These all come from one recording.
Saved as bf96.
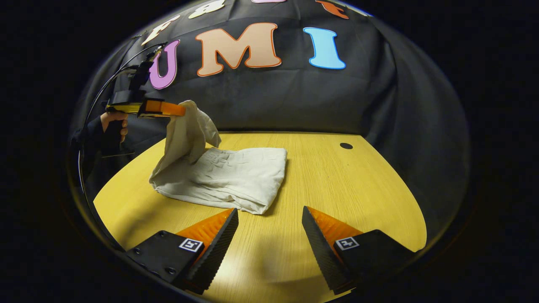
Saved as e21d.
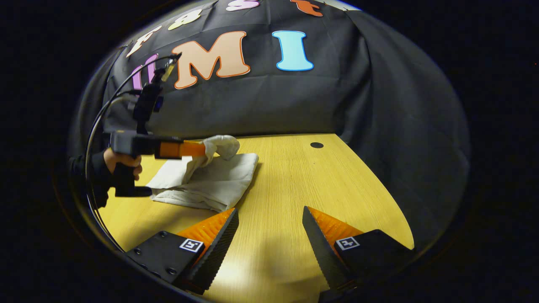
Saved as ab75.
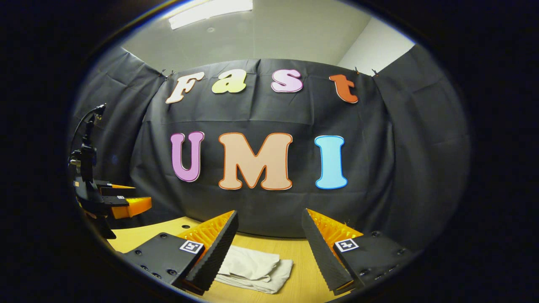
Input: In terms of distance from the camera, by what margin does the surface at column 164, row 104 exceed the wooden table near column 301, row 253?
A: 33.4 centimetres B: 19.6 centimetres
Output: B
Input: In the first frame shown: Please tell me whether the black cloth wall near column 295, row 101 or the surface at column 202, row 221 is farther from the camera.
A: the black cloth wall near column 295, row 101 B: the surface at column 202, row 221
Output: A
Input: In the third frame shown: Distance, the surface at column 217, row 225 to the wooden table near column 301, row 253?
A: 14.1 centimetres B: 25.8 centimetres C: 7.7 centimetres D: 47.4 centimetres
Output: D
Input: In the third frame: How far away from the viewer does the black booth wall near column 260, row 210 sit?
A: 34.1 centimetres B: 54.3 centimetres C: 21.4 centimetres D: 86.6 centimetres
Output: B
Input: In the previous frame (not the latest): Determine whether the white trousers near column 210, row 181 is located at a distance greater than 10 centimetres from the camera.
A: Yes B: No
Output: A
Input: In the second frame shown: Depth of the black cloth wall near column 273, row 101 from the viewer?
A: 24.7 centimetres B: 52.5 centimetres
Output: B
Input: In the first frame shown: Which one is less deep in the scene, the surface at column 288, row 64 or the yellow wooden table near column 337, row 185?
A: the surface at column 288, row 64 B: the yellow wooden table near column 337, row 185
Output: B
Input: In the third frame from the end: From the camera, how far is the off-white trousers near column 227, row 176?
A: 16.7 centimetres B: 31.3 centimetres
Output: B
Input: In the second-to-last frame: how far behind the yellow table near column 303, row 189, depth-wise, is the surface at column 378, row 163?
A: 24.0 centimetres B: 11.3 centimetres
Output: A
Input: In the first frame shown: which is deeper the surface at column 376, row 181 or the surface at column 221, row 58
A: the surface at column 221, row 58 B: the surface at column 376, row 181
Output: A
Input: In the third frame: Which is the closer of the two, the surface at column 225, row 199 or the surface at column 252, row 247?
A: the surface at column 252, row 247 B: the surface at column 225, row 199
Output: A
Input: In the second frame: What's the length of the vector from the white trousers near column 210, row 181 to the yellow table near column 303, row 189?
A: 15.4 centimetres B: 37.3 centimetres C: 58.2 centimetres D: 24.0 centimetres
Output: D
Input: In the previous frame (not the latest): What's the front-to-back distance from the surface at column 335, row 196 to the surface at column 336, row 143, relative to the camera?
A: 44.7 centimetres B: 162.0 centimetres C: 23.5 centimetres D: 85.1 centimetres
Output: C
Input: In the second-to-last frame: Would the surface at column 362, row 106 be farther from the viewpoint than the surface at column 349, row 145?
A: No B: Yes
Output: A
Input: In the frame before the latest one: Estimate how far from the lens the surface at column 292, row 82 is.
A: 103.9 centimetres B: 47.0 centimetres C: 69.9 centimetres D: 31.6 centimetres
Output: B
